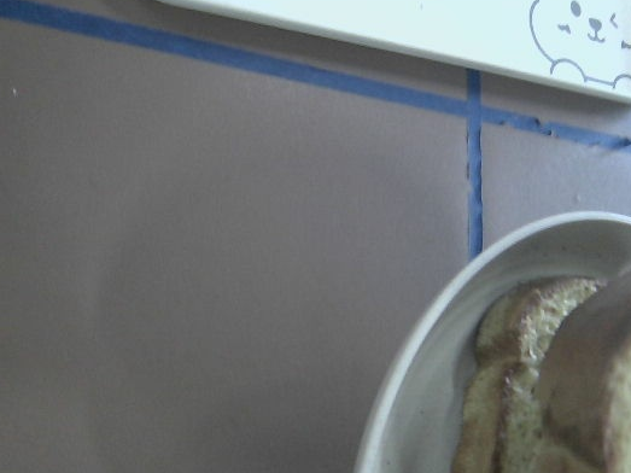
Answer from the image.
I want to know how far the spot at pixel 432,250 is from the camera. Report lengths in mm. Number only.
310

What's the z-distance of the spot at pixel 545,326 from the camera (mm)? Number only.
183

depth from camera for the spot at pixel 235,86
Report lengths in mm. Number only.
275

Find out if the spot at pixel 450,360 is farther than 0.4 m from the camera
Nope

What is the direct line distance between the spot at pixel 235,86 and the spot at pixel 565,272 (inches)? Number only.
7

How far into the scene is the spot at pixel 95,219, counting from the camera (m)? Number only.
0.24

